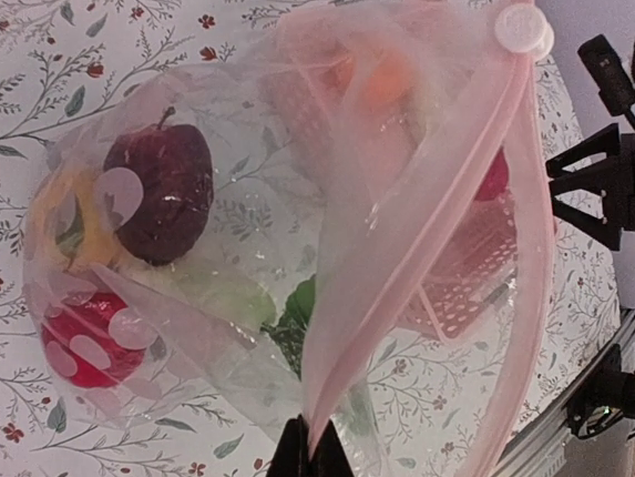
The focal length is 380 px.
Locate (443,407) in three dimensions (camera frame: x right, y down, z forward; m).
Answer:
(0.138, 0.182, 0.367)

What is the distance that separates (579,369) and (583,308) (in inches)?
3.88

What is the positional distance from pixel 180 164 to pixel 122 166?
0.034m

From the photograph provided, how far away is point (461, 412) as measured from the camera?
375 millimetres

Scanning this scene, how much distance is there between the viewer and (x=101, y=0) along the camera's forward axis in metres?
0.278

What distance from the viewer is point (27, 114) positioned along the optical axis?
247mm

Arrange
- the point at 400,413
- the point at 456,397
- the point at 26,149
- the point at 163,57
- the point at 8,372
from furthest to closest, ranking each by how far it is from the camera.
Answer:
the point at 456,397, the point at 400,413, the point at 163,57, the point at 26,149, the point at 8,372

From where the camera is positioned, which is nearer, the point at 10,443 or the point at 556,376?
the point at 10,443

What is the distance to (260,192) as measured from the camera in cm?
30.8

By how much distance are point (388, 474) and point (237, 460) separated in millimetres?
162

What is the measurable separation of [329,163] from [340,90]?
2.78 inches

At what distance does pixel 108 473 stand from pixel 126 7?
0.425 m

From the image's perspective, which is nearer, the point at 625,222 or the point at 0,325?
the point at 625,222

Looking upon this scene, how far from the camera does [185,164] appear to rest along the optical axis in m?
0.210

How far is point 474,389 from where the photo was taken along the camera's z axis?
383mm

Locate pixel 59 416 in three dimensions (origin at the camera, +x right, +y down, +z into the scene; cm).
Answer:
(-20.9, 14.5, 23.3)

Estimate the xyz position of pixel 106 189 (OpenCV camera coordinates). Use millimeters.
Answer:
(-122, -29, 195)

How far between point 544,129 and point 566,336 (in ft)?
1.041

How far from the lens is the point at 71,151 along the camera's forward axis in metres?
0.256

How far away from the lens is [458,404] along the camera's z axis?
0.374 metres

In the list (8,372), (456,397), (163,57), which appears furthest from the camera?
(456,397)

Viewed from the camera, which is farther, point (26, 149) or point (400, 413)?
point (400, 413)

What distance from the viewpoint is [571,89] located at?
1.847 ft
